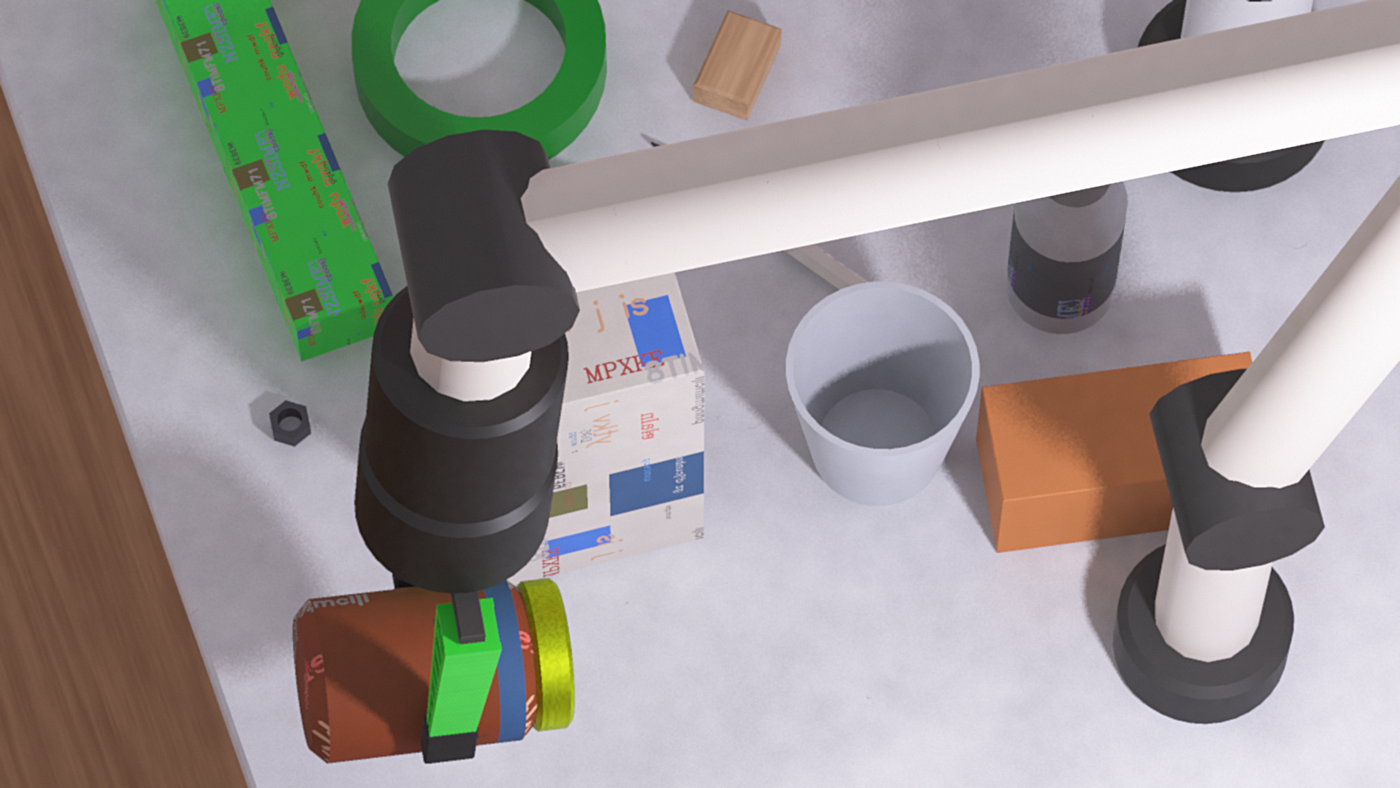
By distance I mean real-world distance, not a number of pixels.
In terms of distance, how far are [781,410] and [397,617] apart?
0.895ft

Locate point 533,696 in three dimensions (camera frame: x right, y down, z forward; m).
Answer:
(-0.065, 0.117, 2.149)

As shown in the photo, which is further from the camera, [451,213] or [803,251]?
[803,251]

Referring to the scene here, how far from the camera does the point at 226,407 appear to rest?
7.725 feet

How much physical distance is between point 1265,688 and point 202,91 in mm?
522

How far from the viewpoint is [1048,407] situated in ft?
7.532

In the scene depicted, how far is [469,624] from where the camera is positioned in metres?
2.033

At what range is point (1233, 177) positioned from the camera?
93.78 inches

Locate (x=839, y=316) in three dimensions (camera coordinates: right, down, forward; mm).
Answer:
(58, -32, 2303)

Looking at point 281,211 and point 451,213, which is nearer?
point 451,213

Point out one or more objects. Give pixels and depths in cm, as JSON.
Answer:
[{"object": "block", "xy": [737, 65], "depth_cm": 240.5}]

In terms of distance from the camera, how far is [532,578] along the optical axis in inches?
91.25

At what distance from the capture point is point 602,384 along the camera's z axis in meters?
2.179

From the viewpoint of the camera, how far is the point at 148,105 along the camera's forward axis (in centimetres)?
241.7

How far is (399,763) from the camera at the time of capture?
2285mm

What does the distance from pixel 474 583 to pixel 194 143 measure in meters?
0.442

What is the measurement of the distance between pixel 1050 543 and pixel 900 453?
0.098 meters

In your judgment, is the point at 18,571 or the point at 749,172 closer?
the point at 749,172
